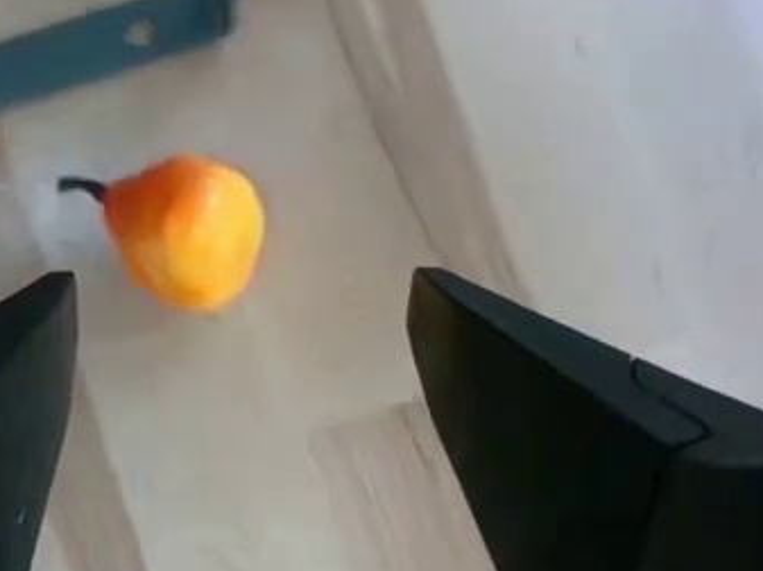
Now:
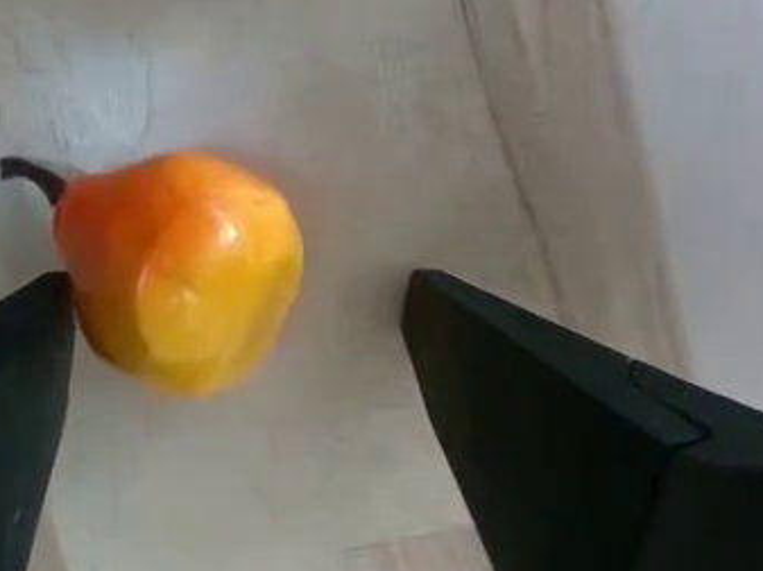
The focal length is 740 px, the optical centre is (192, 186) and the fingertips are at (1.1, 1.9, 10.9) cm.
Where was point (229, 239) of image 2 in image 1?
[215, 200]
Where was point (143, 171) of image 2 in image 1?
[159, 169]
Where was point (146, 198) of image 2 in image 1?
[162, 182]
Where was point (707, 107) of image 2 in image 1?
[505, 109]
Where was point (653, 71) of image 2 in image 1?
[470, 89]
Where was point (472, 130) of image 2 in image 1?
[364, 137]
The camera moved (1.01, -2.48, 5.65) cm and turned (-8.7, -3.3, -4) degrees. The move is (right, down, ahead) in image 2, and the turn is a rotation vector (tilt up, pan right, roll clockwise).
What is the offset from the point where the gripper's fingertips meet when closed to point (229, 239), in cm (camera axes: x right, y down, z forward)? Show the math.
Match in image 1: (215, 200)
Lens distortion: small
With the camera's turn undone = (215, 200) rotated by (8.7, 3.3, 4) degrees = (261, 90)
Disparity in y = 90 - 239 = -149 px
Pixels from centre = 90 - 186 = -96 px
Depth = (focal length * move down - pixels from centre * move ahead) / disparity = (740 * (-2.48) - (-96) * 5.65) / (-149) = (-1835.2 - (-542.4)) / (-149) = -1292.8 / (-149) = 8.7 cm
Right of the camera = (x - centre x) * depth / focal length = (229 - 192) * 8.7 / 740 = 0.4 cm
Down from the camera = (y - centre y) * depth / focal length = (239 - 186) * 8.7 / 740 = 0.6 cm
Offset = (right, down, depth) - fingertips = (0.4, 0.6, 8.7) - (1.1, 1.9, 10.9) = (-0.7, -1.3, -2.2) cm
Would closing now pinch that exact spot? no
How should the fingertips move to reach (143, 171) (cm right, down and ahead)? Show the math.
Match in image 1: (159, 169)
Lens distortion: small
With the camera's turn undone = (159, 169) rotated by (8.7, 3.3, 4) degrees = (207, 55)
Disparity in y = 55 - 171 = -116 px
Pixels from centre = 55 - 186 = -131 px
Depth = (focal length * move down - pixels from centre * move ahead) / disparity = (740 * (-2.48) - (-131) * 5.65) / (-116) = (-1835.2 - (-740.15)) / (-116) = -1095.05 / (-116) = 9.4 cm
Right of the camera = (x - centre x) * depth / focal length = (143 - 192) * 9.4 / 740 = -0.6 cm
Down from the camera = (y - centre y) * depth / focal length = (171 - 186) * 9.4 / 740 = -0.2 cm
Offset = (right, down, depth) - fingertips = (-0.6, -0.2, 9.4) - (1.1, 1.9, 10.9) = (-1.7, -2.1, -1.5) cm
Would closing now pinch that exact spot? no
